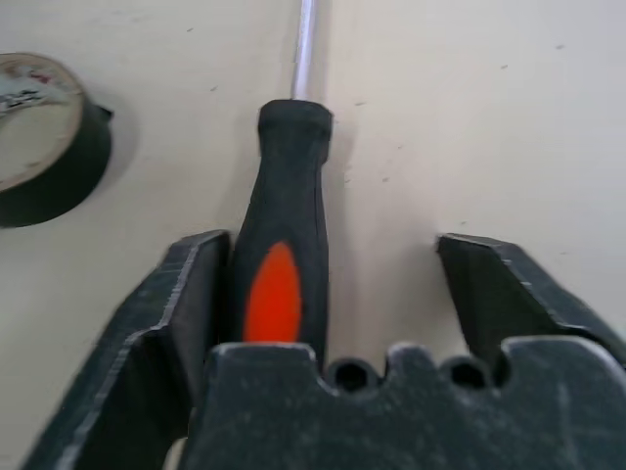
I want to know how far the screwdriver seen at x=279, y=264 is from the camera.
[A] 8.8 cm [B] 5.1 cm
[A]
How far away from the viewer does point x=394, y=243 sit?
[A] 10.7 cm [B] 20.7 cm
[A]
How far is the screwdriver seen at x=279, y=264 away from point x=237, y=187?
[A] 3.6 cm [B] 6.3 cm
[A]
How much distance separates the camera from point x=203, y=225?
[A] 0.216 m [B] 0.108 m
[B]
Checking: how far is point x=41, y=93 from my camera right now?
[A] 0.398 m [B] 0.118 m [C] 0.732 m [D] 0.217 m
[B]
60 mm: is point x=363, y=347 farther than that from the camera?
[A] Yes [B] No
[A]
